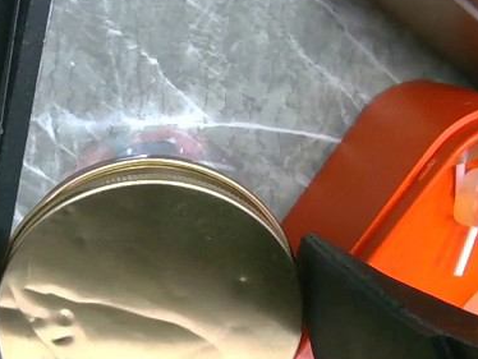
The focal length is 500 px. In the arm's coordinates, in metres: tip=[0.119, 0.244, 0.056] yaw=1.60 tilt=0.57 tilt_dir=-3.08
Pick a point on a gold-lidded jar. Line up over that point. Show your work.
Gold-lidded jar: pixel (150, 305)
Going straight down, the gripper lands at: (149, 245)
Error right in the picture ≈ 0.002 m
Error up in the picture ≈ -0.004 m
Picture right, in the arm's axes = (cos(yaw), sin(yaw)) = (cos(1.60), sin(1.60)) = (-0.029, 1.000)
Picture up, in the arm's axes = (-sin(yaw), cos(yaw)) = (-1.000, -0.029)
Move = error right × picture right + error up × picture up = 0.002 × (-0.029, 1.000) + (-0.004) × (-1.000, -0.029) = (0.004, 0.002) m
Goal = tip + move = (0.119, 0.244) + (0.004, 0.002) = (0.123, 0.246) m
Distance to move = √(0.004² + 0.002²) = 0.004 m
Lined up already (within 0.02 m)? 0.004 < 0.02, so yes
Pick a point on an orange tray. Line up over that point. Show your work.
Orange tray: pixel (380, 197)
Going straight down, the gripper lands at: (149, 245)
Error right in the picture ≈ 0.065 m
Error up in the picture ≈ 0.016 m
Picture right, in the arm's axes = (cos(yaw), sin(yaw)) = (cos(1.60), sin(1.60)) = (-0.029, 1.000)
Picture up, in the arm's axes = (-sin(yaw), cos(yaw)) = (-1.000, -0.029)
Move = error right × picture right + error up × picture up = 0.065 × (-0.029, 1.000) + 0.016 × (-1.000, -0.029) = (-0.018, 0.065) m
Goal = tip + move = (0.119, 0.244) + (-0.018, 0.065) = (0.101, 0.309) m
Distance to move = √((-0.018)² + 0.065²) = 0.067 m
Lined up already (within 0.02 m)? 0.067 ≥ 0.02, so no
